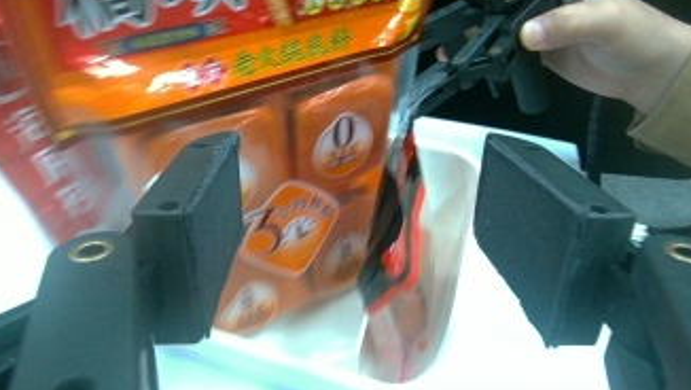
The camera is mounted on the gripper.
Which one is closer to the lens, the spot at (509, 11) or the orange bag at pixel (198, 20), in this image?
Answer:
The orange bag at pixel (198, 20).
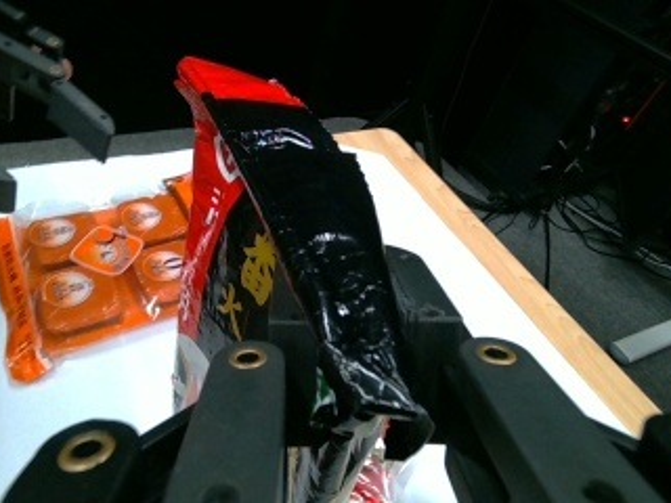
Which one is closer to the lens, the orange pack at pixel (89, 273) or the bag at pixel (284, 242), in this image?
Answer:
The bag.
